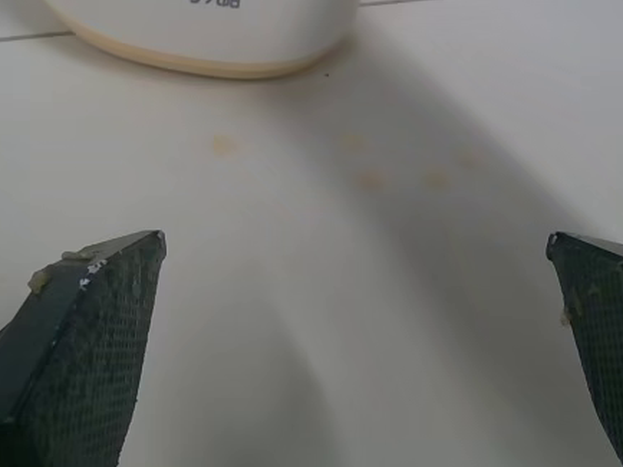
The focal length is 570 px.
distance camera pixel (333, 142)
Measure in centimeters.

20.6 centimeters

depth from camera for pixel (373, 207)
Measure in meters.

0.183 meters

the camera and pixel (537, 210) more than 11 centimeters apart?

Yes

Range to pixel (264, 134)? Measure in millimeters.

200 millimeters

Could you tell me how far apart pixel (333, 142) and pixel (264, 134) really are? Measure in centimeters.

2.5 centimeters

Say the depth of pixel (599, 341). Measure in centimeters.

8.5 centimeters

